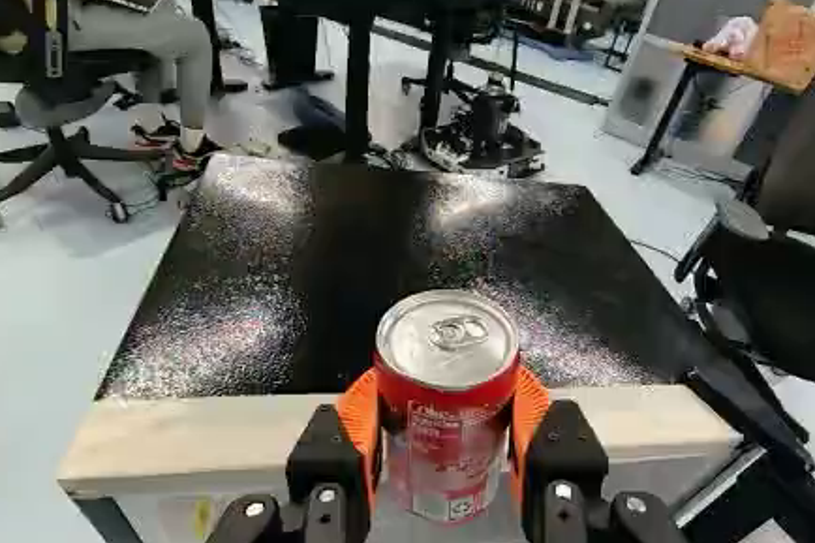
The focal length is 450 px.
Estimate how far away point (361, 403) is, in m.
0.166
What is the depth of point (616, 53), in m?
5.532
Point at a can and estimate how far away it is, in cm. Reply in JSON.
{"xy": [447, 346], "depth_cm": 17.7}
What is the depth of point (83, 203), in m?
1.680
